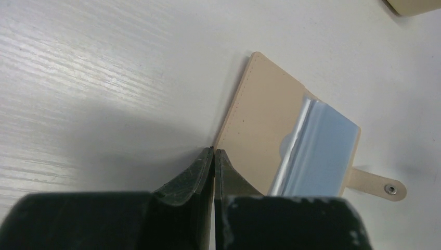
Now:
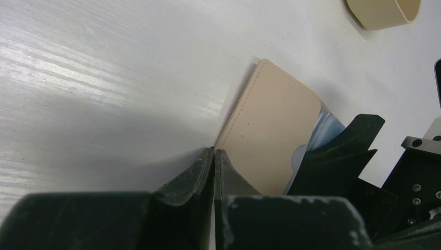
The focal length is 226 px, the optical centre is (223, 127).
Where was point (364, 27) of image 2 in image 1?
[399, 14]
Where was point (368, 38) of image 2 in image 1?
[403, 25]
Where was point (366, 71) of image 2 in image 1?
[401, 58]
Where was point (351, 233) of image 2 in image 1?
on the gripper
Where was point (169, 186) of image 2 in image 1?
on the gripper
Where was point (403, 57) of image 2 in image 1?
out of view
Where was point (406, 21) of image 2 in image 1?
out of view
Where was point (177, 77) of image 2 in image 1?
[222, 60]
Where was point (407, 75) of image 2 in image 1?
out of view
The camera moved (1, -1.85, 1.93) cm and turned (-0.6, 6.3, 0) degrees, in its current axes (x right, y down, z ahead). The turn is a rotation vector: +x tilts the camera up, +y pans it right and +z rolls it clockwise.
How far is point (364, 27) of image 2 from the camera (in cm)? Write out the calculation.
In image 1: (399, 14)
Lens distortion: small
Without the rotation = (399, 14) rotated by (0.6, -6.3, 0) degrees = (363, 20)
Disparity in y = 20 - 27 = -7 px, too small to triangulate
Depth ≈ 26.3 cm
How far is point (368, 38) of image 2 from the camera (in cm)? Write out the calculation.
In image 1: (403, 25)
Lens distortion: small
Without the rotation = (403, 25) rotated by (0.6, -6.3, 0) degrees = (366, 30)
Disparity in y = 30 - 38 = -8 px, too small to triangulate
Depth ≈ 28.1 cm
